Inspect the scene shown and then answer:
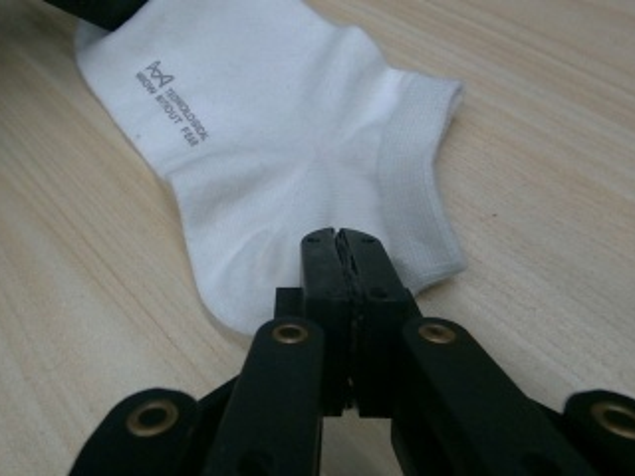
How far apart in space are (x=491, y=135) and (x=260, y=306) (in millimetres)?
87

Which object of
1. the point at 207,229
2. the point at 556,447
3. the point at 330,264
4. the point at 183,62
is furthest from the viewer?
the point at 183,62

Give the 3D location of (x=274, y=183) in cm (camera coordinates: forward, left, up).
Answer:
(11.2, 1.1, 1.4)

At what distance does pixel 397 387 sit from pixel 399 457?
0.011 meters

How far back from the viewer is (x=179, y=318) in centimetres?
11.5

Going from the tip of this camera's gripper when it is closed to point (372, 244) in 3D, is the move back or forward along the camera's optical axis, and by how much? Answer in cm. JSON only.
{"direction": "back", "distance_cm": 2.1}

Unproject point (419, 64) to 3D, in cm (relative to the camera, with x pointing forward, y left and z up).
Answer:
(14.6, -3.4, 5.8)

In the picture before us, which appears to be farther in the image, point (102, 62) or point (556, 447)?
point (102, 62)

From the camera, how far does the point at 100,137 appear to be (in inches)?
5.74

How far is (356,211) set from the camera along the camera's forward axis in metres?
0.104

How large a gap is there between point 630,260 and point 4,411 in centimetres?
16.6

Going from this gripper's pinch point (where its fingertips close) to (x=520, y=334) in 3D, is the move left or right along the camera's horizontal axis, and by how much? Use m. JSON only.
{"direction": "right", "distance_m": 0.045}

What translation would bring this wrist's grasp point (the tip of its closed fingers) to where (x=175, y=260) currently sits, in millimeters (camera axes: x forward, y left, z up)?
(10, 45, 0)

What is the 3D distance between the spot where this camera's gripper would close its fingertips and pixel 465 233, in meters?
0.036

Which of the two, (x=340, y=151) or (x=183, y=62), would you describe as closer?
(x=340, y=151)

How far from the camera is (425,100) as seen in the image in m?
0.120

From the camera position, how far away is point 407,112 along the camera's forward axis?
12.0 centimetres

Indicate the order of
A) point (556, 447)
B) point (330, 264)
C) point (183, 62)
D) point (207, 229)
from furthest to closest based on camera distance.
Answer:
point (183, 62) > point (207, 229) > point (330, 264) > point (556, 447)

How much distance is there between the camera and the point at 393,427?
74 millimetres

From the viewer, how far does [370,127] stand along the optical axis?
121 mm

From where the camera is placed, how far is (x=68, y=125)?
0.150 metres

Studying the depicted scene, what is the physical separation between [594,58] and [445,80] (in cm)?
5.4

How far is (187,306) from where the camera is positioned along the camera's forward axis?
117mm

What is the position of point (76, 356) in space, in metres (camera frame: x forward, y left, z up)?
(0.114, 0.065, -0.032)

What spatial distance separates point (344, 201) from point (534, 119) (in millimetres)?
70

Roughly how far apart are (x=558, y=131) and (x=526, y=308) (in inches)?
2.23
